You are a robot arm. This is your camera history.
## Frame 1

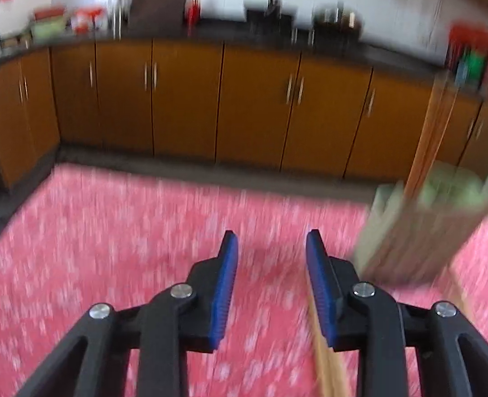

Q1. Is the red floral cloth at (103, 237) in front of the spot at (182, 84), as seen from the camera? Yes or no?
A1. yes

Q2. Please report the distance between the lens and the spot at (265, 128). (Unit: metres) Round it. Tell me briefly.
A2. 1.4 metres.

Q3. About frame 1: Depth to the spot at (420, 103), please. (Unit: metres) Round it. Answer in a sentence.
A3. The camera is 1.2 metres from the spot at (420, 103).

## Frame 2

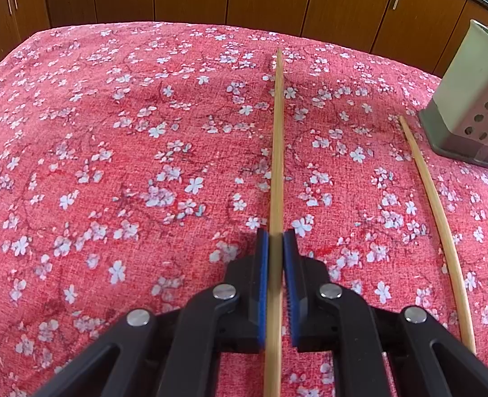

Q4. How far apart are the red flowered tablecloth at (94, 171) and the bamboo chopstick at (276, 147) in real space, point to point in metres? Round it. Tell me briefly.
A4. Roughly 0.1 metres.

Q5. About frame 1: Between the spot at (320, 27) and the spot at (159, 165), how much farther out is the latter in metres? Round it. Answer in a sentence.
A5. Depth difference is 0.3 metres.

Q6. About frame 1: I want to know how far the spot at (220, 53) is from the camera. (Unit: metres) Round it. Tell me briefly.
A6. Roughly 1.2 metres from the viewpoint.

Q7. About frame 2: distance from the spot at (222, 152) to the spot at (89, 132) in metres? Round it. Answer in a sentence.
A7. I get 0.1 metres.

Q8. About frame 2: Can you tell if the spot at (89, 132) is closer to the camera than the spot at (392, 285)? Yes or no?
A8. no

